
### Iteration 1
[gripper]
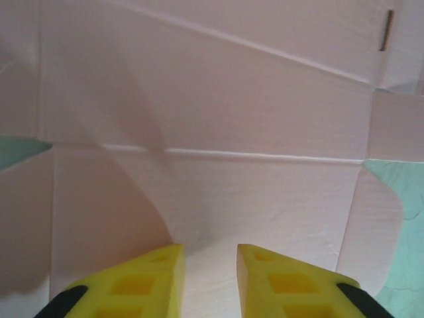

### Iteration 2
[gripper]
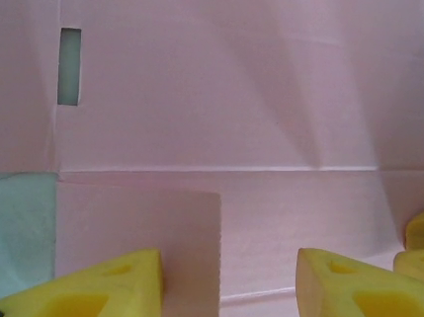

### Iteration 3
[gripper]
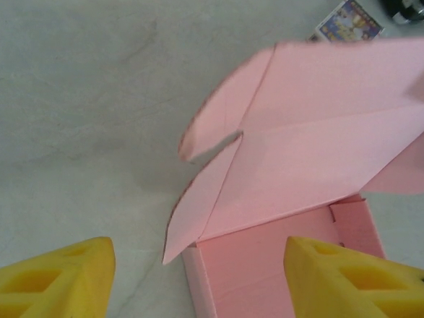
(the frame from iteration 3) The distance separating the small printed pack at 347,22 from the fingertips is 0.333 metres.

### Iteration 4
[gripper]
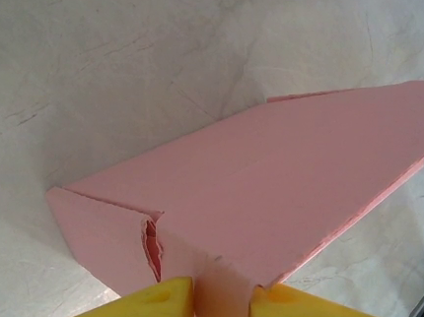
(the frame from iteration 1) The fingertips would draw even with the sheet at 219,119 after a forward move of 0.023 metres.
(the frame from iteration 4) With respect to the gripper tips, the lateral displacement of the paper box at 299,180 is 0.025 metres right.
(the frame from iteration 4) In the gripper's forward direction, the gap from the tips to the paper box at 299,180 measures 0.034 metres.
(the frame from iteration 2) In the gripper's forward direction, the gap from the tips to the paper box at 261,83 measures 0.047 metres.
